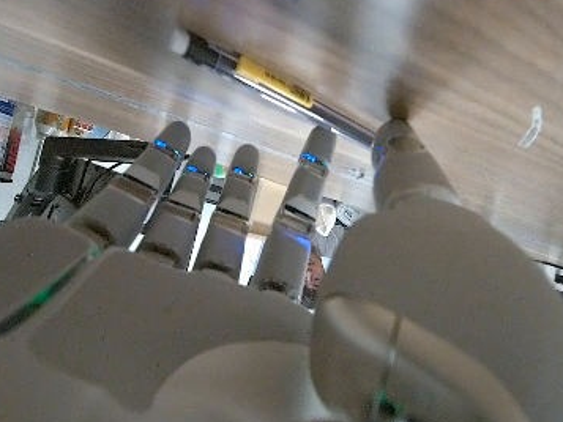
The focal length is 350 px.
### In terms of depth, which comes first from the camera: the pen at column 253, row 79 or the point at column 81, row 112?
the pen at column 253, row 79

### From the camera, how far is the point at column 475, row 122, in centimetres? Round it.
13 centimetres

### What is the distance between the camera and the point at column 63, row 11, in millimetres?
125 millimetres

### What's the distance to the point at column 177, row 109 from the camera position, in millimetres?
237 millimetres

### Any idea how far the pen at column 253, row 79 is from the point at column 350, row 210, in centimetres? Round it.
70 centimetres

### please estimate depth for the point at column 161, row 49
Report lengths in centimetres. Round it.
14 centimetres

